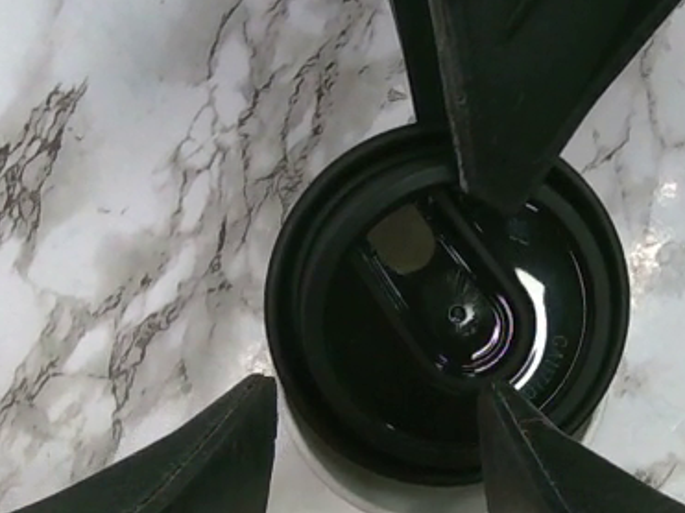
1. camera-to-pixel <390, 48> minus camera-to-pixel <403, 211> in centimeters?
11.6 cm.
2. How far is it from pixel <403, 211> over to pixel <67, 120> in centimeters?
16.8 cm.
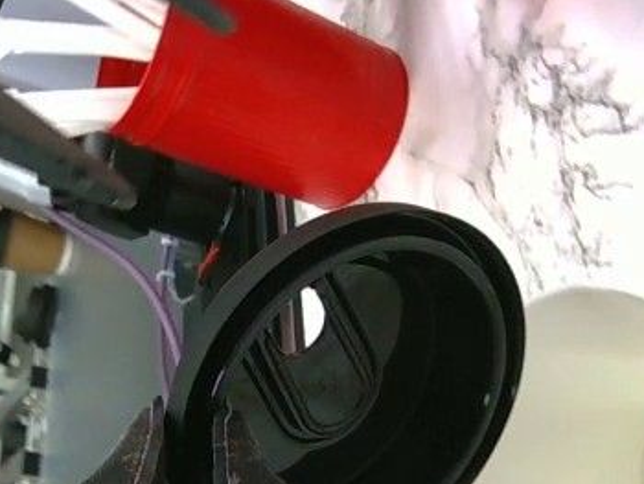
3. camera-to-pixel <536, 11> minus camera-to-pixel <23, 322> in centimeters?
-57.7 cm.
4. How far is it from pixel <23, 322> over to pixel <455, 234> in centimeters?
91.4 cm.
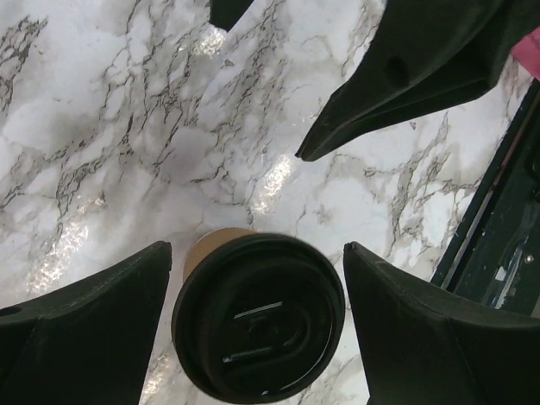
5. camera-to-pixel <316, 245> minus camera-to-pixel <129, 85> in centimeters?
5.6 cm.
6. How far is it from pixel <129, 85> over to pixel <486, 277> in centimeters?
39.3 cm.
